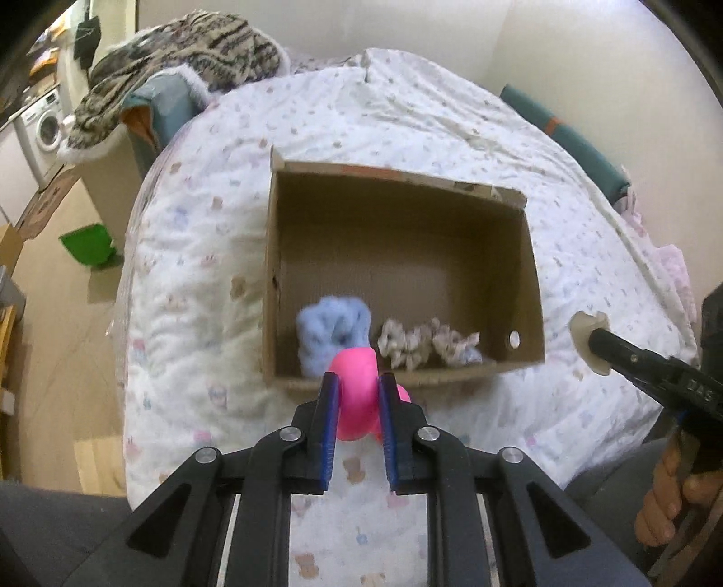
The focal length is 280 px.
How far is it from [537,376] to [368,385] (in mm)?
330

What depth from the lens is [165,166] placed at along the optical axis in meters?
0.336

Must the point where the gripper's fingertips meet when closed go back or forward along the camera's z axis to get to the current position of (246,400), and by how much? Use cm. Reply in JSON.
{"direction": "forward", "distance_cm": 11.4}

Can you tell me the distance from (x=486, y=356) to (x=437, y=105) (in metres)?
1.053

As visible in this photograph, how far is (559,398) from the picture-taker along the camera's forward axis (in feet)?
0.982

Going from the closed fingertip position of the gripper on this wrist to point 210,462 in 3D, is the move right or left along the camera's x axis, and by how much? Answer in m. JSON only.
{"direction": "left", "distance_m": 0.042}

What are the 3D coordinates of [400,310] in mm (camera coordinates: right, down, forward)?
(50, 4, 326)

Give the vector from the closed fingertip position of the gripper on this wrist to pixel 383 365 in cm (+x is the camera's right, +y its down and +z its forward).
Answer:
(2.8, 2.8, 16.6)

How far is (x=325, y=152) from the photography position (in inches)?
20.13

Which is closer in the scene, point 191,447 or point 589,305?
point 191,447

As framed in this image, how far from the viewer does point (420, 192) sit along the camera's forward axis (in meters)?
0.256

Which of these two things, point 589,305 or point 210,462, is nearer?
point 210,462

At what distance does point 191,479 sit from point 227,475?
1.1 cm

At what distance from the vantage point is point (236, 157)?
413mm

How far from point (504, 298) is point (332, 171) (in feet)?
0.834

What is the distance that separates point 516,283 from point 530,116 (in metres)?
1.303

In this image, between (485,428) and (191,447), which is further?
(485,428)

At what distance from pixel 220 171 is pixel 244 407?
0.378 m

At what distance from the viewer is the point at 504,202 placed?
0.266 metres

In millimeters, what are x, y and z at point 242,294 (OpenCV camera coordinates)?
(-136, -15, 308)

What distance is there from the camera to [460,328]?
0.339 metres

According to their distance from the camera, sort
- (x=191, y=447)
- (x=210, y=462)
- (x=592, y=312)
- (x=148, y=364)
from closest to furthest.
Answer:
1. (x=210, y=462)
2. (x=191, y=447)
3. (x=148, y=364)
4. (x=592, y=312)

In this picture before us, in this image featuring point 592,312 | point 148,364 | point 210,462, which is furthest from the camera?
point 592,312

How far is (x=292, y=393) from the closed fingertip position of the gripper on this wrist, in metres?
0.153

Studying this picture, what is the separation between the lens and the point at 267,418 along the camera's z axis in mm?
242

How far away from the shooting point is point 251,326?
0.296m

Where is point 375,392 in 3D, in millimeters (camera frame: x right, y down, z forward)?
(7, 36, 114)
